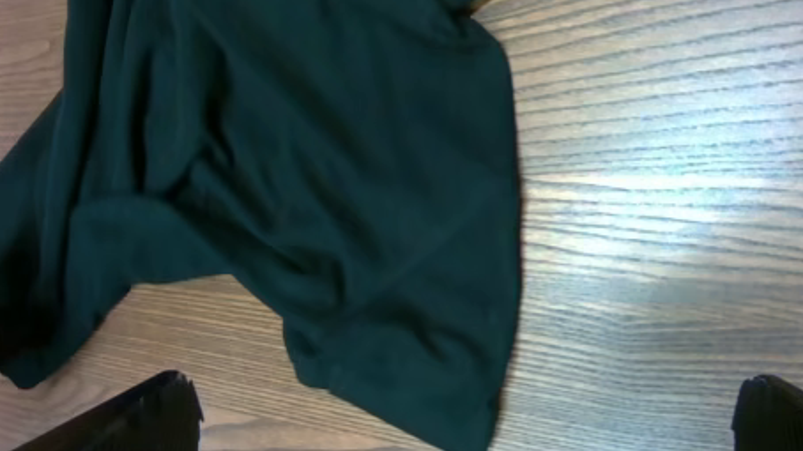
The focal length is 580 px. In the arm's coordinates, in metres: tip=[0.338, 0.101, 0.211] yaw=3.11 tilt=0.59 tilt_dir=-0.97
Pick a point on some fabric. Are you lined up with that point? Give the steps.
Fabric: at (267, 144)
Spot straight below the gripper: (621, 277)
Gap right in the picture ≈ -0.227 m
Gap up in the picture ≈ 0.078 m
Picture right, in the arm's axes = (cos(yaw), sin(yaw)) = (cos(3.11), sin(3.11)) = (-1.000, 0.032)
Picture up, in the arm's axes = (-sin(yaw), cos(yaw)) = (-0.032, -1.000)
Move = gap right * picture right + gap up * picture up = -0.227 * (-1.000, 0.032) + 0.078 * (-0.032, -1.000) = (0.225, -0.085) m
New position = tip + move = (0.338, 0.101) + (0.225, -0.085) = (0.563, 0.016) m
Distance to move = sqrt(0.225^2 + (-0.085)^2) = 0.241 m
Lined up (within 0.02 m)? 0.241 >= 0.02, so no
